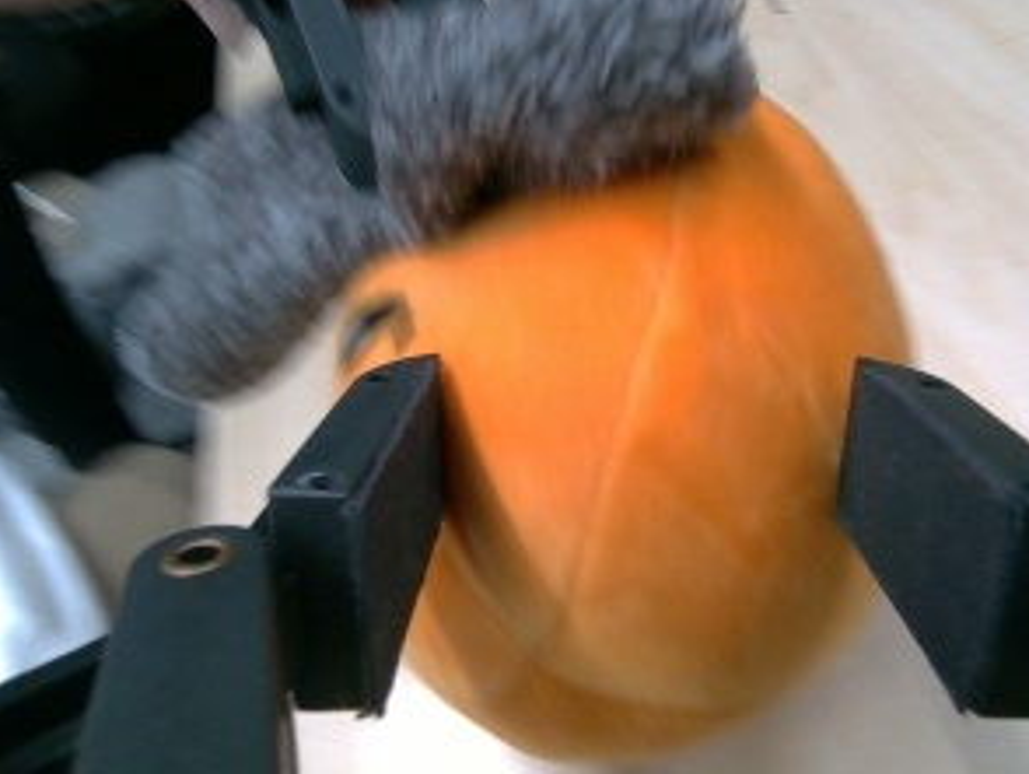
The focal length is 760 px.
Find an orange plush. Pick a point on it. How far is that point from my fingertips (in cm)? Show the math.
Where the fingertips would meet: pixel (630, 398), depth ≈ 11.2 cm
Orange plush: pixel (649, 313), depth ≈ 9.2 cm
Ahead = object depth - fingertip depth = 9.2 - 11.2 = -2.0 cm
Right of the fingertips ≈ 0.1 cm
Down from the fingertips ≈ -1.1 cm
Straight-line distance = √(ahead² + right² + down²) = √((-2.0)² + 0.1² + (-1.1)²) = 2.3 cm
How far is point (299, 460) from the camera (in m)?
0.073
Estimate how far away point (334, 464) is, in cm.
7.2
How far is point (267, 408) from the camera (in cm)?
24.8
